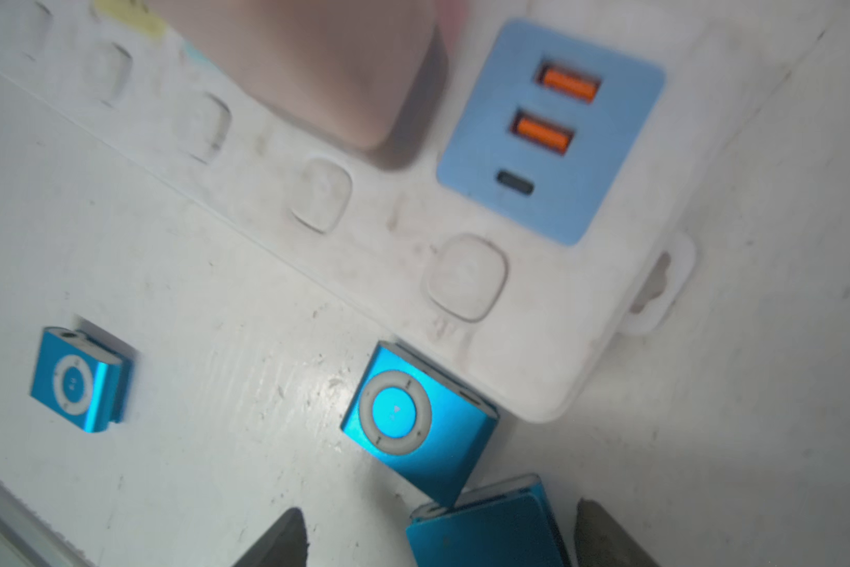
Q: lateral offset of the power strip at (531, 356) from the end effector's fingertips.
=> 0.025 metres to the right.
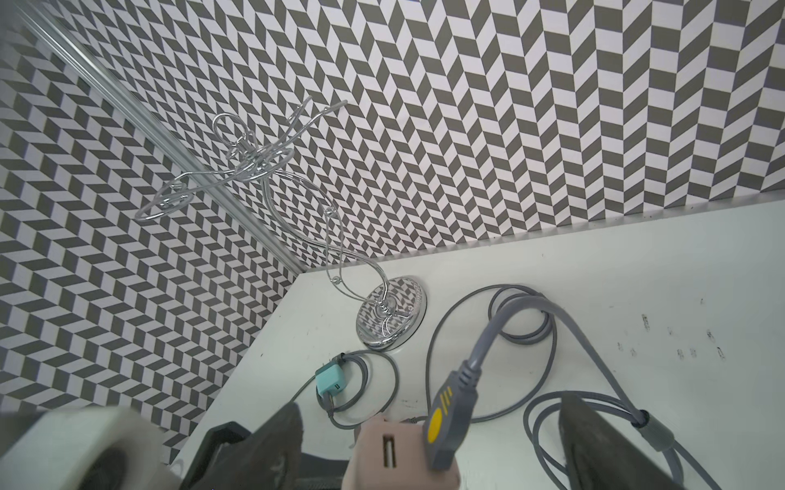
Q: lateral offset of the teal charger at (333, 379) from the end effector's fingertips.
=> 0.120 metres to the left.
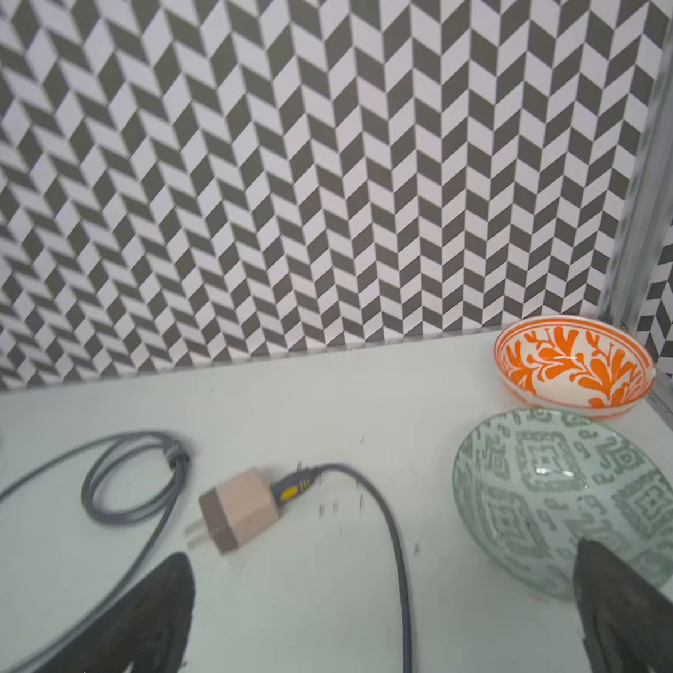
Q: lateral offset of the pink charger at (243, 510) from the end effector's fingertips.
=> 0.078 metres to the left.
